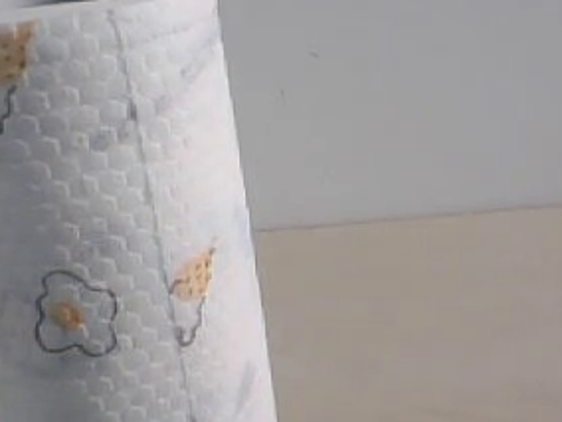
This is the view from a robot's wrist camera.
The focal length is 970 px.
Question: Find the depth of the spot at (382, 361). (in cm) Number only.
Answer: 53

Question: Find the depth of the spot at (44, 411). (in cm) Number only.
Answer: 26

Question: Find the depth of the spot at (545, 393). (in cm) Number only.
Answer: 49

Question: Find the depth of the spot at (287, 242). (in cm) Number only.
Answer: 69

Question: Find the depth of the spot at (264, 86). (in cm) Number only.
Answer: 67

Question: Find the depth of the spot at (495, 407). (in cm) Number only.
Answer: 48

